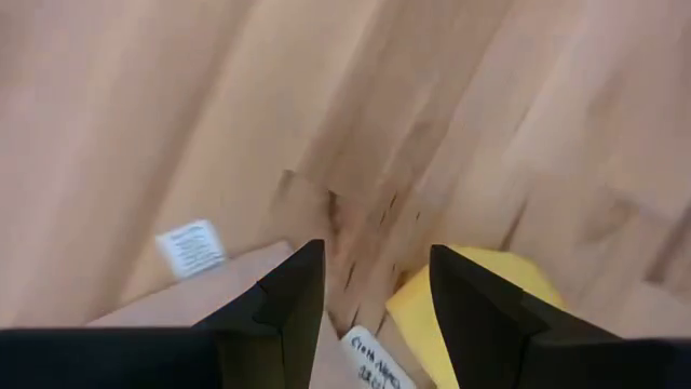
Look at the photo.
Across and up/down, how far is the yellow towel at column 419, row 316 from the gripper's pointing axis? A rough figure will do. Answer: Shift 2 cm right and 5 cm down.
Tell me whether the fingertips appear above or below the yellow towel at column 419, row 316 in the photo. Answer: The fingertips appear above the yellow towel at column 419, row 316 in the photo.
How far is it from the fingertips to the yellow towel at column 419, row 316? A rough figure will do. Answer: The gap is 7 cm.
